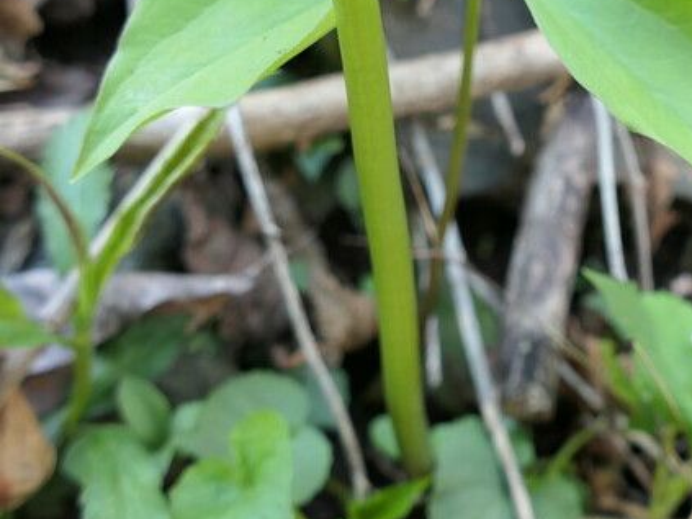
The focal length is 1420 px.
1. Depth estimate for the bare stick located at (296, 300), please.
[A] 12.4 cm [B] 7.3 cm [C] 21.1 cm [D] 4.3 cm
[C]
